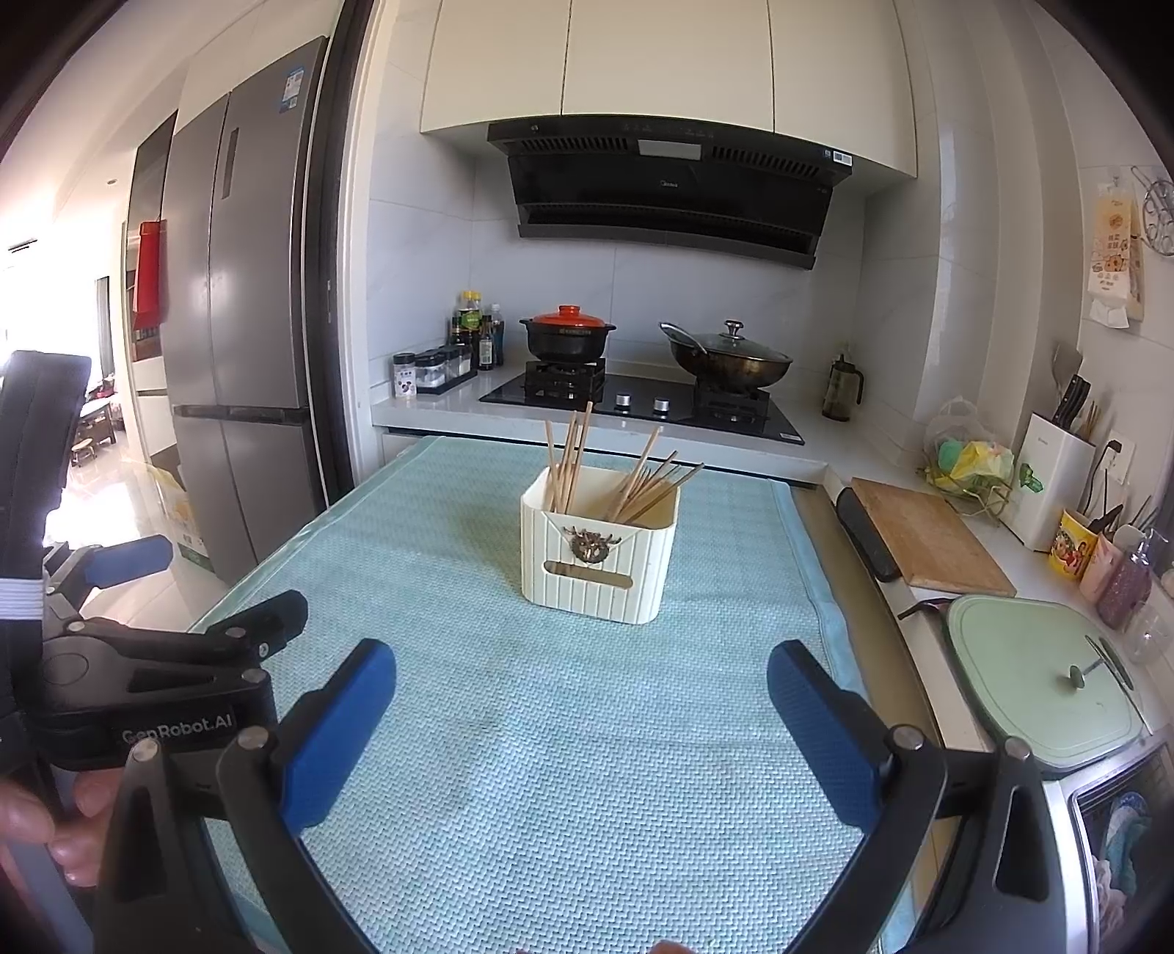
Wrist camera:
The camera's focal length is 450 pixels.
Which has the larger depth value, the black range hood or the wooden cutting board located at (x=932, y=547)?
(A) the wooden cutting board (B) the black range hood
B

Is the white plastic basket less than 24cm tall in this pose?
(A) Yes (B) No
A

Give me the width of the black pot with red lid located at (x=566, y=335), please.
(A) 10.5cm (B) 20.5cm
B

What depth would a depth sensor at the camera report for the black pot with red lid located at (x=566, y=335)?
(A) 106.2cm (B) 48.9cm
A

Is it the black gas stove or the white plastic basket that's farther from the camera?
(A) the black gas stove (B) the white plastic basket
A

